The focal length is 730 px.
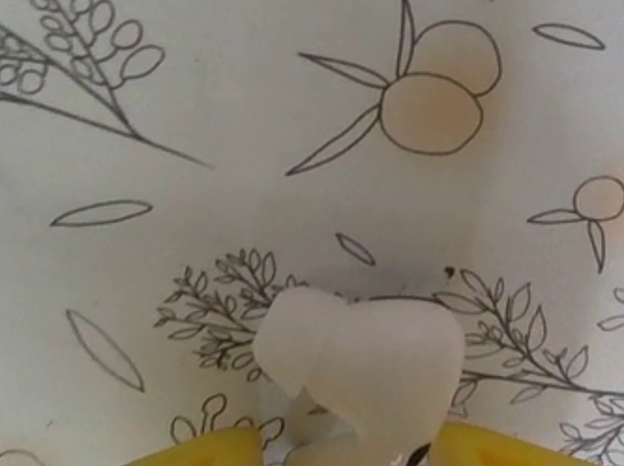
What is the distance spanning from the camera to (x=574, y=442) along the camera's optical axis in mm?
100

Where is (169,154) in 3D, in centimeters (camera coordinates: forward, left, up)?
(7.8, 1.5, 0.8)

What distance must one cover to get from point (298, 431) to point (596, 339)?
0.130ft

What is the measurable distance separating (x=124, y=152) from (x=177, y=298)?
0.062 ft

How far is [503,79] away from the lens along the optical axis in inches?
2.95

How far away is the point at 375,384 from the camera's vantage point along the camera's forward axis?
0.082m

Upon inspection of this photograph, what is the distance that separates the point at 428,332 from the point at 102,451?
0.151 feet

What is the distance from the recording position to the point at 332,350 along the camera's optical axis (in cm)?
8.2

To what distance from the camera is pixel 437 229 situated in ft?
0.272

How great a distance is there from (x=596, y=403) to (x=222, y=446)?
0.161ft

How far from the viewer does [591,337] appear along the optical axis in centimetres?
9.1

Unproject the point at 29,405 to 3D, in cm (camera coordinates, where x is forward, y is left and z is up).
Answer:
(9.3, 3.5, -2.1)

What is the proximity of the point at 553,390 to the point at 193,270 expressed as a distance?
0.049 metres

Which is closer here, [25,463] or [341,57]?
[341,57]

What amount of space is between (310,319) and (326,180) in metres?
0.017

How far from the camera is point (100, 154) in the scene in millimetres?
78

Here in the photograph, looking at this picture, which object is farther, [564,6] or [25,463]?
[25,463]

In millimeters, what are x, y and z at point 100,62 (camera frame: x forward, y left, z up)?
(73, 21, 17)

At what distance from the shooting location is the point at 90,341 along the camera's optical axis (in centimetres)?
8.9

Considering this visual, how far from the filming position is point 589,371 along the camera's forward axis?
0.307ft
